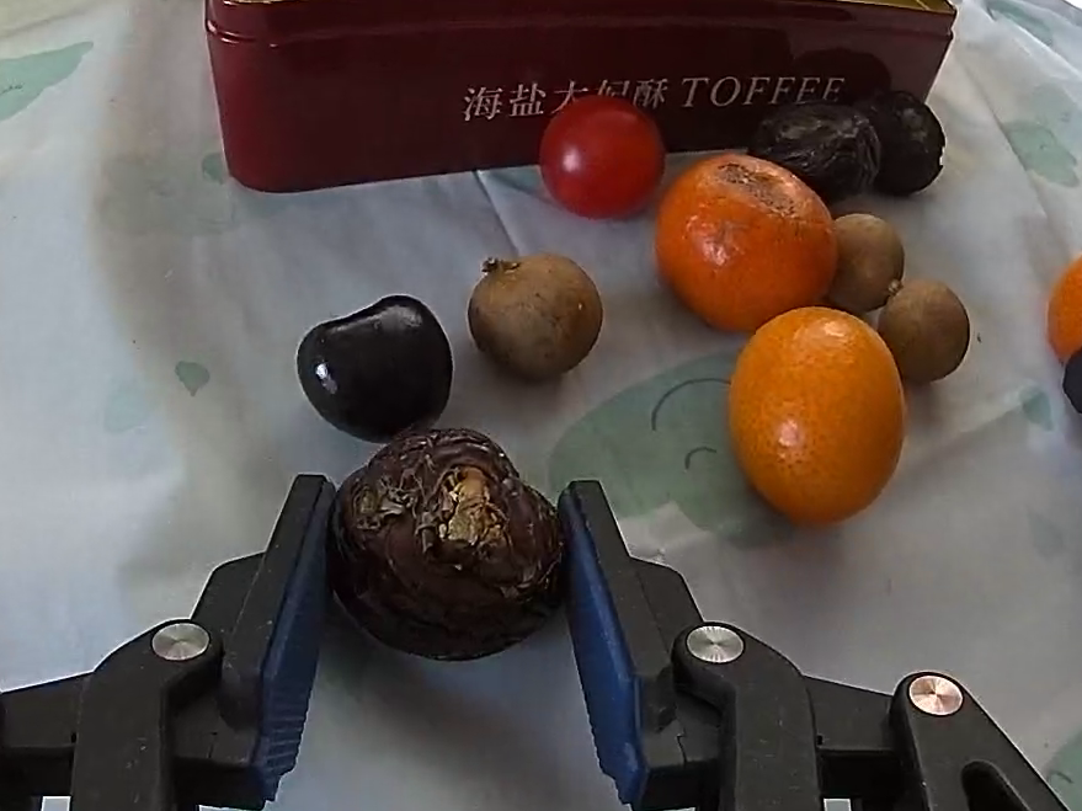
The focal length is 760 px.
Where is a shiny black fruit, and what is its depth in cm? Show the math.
Location: (374, 361)
Opposite edges: (308, 400), (449, 345)
Span in the image = √((449 - 308)² + (400 - 345)²) = 151 px
Actual span ≈ 2.7 cm
Distance from the camera = focal length × actual span / span in the image = 760 × 2.7 / 151 = 13.6 cm
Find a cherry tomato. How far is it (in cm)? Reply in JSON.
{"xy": [602, 158], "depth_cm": 16.9}
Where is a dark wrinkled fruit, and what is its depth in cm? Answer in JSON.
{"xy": [448, 551], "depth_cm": 10.1}
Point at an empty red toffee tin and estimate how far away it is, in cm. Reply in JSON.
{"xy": [565, 84], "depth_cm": 18.1}
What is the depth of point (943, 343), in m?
0.14
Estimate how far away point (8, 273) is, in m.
0.16
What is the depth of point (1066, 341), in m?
0.15
